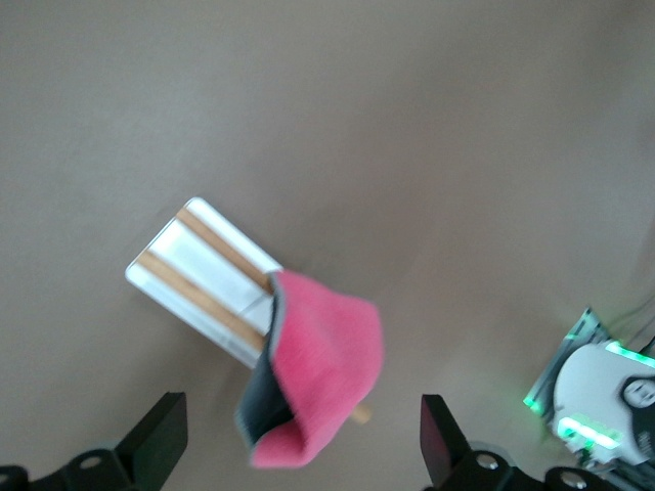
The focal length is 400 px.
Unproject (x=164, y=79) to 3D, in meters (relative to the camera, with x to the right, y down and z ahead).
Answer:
(-0.166, -0.171, 0.393)

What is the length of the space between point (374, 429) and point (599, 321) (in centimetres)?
43.8

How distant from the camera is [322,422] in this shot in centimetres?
28.9

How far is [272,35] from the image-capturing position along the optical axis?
17.07 inches

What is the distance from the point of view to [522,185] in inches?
22.86

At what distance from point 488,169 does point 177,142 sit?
0.408 m

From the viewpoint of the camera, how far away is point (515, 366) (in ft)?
1.922

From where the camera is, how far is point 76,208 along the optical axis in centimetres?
36.7

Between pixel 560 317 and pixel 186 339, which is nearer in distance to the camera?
pixel 186 339

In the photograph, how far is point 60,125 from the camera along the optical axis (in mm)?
361

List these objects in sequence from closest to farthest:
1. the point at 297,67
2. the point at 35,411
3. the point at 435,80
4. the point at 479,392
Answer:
the point at 35,411, the point at 297,67, the point at 435,80, the point at 479,392

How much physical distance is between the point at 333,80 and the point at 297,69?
0.145ft

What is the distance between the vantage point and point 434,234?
523 mm

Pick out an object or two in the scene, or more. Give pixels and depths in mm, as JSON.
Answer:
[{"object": "rack", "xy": [193, 268], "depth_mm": 405}, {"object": "towel", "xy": [324, 360], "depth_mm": 303}]

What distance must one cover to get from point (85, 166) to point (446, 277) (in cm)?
43.5

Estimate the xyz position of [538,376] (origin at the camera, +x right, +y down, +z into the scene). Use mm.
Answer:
(320, 195, 606)

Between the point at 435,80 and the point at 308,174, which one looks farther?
the point at 435,80

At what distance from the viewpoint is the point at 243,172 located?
1.395ft
